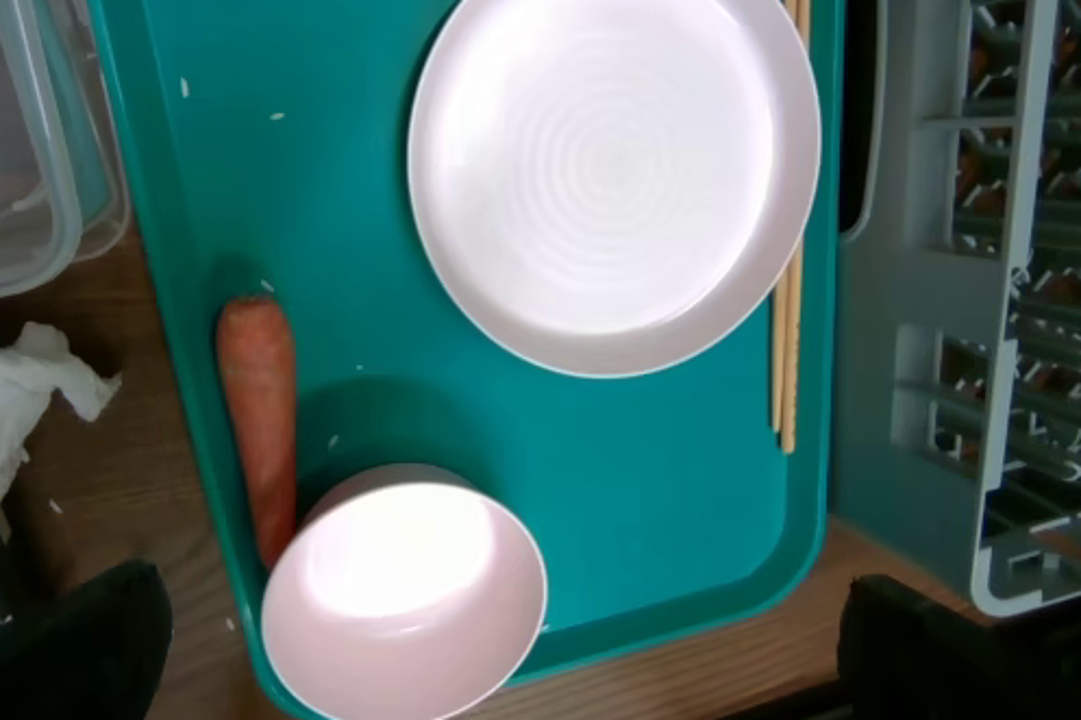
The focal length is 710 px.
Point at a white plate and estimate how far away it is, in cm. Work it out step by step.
Pixel: (614, 133)
Edges: (409, 166), (816, 166)
Span in the image = 816 - 409 = 407 px
Real span ≈ 18.5 cm
Depth = focal length × real span / span in the image = 710 × 18.5 / 407 = 32.3 cm
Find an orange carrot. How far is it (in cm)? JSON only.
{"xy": [251, 333], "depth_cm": 26.9}
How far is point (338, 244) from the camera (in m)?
0.29
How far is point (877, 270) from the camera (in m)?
0.32
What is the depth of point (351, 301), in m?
0.30
